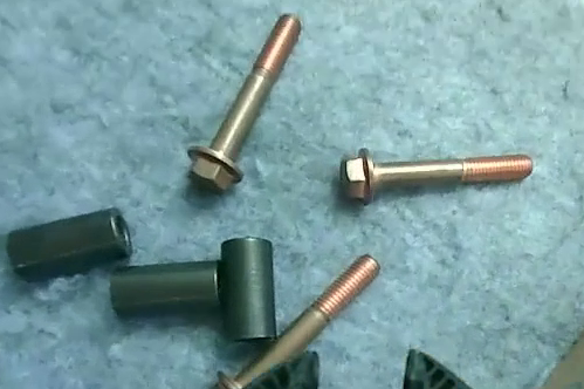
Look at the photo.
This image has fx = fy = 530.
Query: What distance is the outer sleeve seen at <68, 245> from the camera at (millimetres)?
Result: 174mm
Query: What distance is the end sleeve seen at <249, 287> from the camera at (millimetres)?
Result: 178mm
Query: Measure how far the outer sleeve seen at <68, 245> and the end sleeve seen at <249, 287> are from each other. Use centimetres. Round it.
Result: 6cm
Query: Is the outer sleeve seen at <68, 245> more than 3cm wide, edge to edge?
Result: No
